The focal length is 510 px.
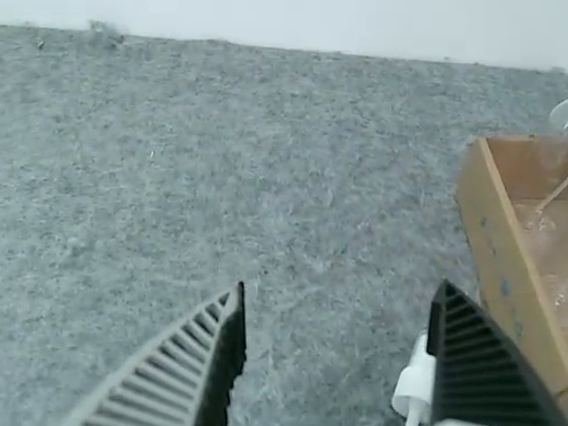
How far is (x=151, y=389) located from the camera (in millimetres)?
90

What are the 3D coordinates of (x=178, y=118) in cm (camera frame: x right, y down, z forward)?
(-6.8, -6.1, 33.0)

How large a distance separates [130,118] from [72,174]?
2.08 inches

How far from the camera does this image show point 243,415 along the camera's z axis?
219 millimetres

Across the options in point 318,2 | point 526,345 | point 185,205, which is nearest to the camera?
point 526,345

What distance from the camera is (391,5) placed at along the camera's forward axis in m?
0.395

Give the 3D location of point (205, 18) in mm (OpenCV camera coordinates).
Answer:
(-63, -158, 417)

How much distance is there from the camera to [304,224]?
0.280 m

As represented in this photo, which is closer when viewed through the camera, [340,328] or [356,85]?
[340,328]

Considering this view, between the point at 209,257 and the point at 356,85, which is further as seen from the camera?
the point at 356,85

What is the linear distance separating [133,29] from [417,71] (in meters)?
0.235

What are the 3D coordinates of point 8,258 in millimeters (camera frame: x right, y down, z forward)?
(-141, 23, 266)

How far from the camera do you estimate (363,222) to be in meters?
0.282

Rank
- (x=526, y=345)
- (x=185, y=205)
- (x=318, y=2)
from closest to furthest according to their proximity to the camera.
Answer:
1. (x=526, y=345)
2. (x=185, y=205)
3. (x=318, y=2)

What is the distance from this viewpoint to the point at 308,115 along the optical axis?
33.6cm

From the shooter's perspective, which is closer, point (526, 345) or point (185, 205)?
point (526, 345)

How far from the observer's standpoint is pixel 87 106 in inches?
13.28

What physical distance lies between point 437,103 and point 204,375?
0.990ft

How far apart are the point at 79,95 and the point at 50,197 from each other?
0.287ft

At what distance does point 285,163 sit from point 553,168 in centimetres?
14.7

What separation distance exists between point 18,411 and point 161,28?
1.027 feet

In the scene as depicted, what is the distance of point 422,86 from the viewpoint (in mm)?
362

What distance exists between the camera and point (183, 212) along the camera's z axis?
28.4 cm
